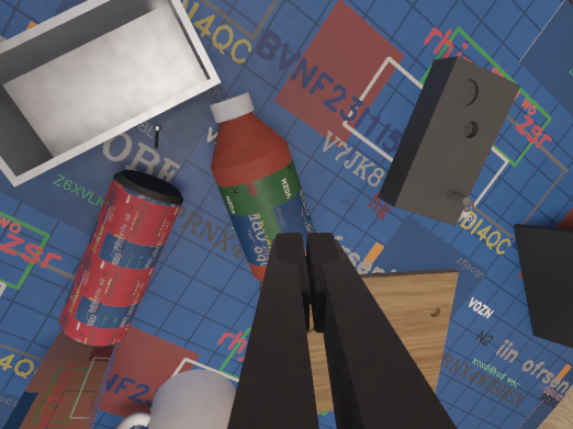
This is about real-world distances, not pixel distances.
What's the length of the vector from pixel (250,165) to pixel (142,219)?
Approximately 86 millimeters
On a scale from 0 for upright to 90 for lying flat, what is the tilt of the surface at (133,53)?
Approximately 90°
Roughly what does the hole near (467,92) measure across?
Approximately 21 millimeters
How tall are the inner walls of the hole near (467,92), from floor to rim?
Approximately 4 millimeters
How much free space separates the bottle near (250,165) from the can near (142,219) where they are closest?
Approximately 29 millimeters
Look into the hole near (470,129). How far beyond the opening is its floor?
Approximately 8 millimeters
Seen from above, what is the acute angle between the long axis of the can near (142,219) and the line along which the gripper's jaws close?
Approximately 64°
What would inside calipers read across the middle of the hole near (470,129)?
Approximately 14 millimeters
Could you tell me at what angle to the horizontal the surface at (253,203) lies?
Approximately 21°
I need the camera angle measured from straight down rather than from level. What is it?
Approximately 22°
